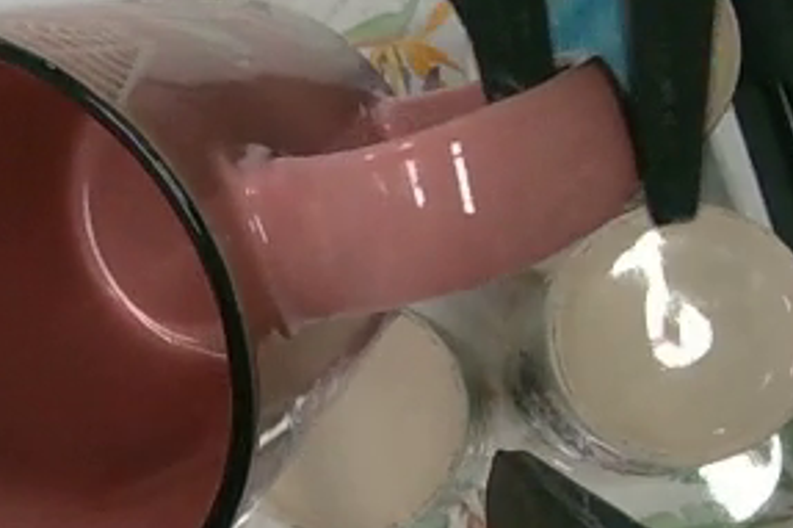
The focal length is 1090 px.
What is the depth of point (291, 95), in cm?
15.4
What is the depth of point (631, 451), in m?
0.302
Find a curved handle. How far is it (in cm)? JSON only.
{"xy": [404, 222], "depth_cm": 11.7}
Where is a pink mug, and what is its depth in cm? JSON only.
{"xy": [98, 244], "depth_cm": 21.0}
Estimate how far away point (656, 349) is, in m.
0.302
